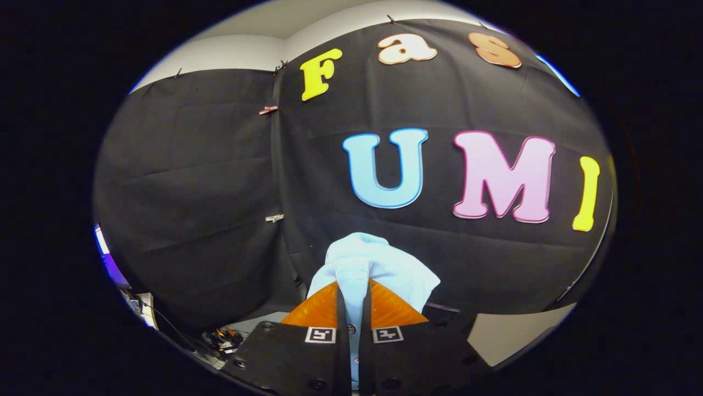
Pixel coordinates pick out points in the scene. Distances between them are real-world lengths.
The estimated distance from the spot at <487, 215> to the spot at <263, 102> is 128.3 centimeters.
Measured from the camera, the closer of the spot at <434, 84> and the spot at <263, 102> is the spot at <434, 84>.
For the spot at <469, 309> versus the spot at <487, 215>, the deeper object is the spot at <469, 309>.
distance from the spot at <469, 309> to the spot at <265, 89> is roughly 174.2 centimeters
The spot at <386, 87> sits 51.5 centimeters from the camera.
